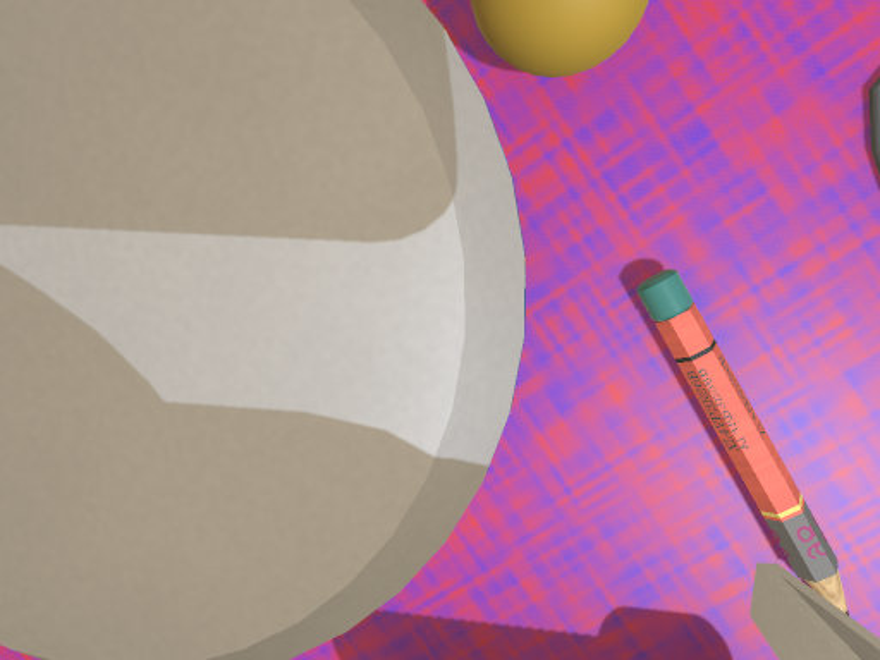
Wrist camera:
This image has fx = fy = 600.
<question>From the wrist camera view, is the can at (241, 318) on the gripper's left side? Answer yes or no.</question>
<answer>Yes</answer>
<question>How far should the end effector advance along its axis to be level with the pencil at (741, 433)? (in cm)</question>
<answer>5.8 centimeters</answer>
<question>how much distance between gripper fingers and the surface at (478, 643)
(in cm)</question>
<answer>9.8 centimeters</answer>
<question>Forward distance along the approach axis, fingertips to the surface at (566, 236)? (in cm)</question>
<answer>7.9 centimeters</answer>
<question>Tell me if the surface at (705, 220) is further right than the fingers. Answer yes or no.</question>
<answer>Yes</answer>
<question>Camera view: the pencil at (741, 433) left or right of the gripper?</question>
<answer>Right</answer>
